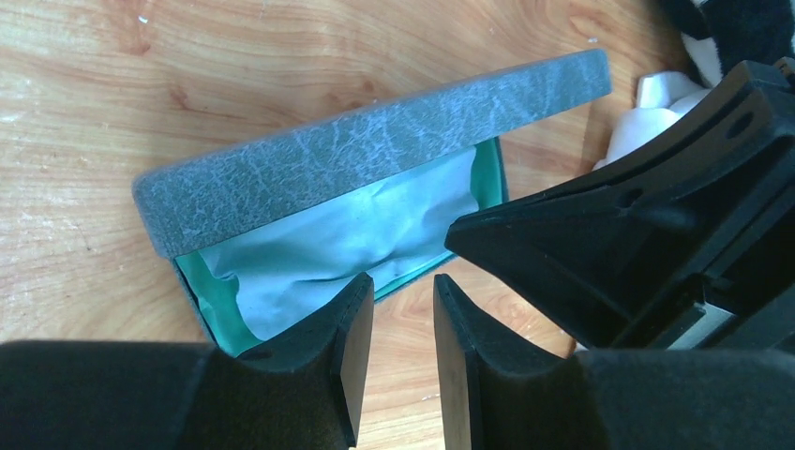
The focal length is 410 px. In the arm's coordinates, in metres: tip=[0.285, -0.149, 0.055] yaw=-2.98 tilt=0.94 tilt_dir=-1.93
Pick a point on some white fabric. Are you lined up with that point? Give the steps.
White fabric: at (373, 232)
Going straight down, the gripper lands at: (350, 261)
Error right in the picture ~ 0.011 m
Error up in the picture ~ 0.012 m
Picture right, in the arm's axes = (cos(yaw), sin(yaw)) = (cos(-2.98), sin(-2.98)) = (-0.987, -0.161)
Picture up, in the arm's axes = (-sin(yaw), cos(yaw)) = (0.161, -0.987)
Move = error right * picture right + error up * picture up = 0.011 * (-0.987, -0.161) + 0.012 * (0.161, -0.987) = (-0.009, -0.014) m
New position = tip + move = (0.285, -0.149) + (-0.009, -0.014) = (0.276, -0.163) m
Length of the move = sqrt((-0.009)**2 + (-0.014)**2) = 0.017 m
Lined up (within 0.02 m)? 0.017 < 0.02, so yes
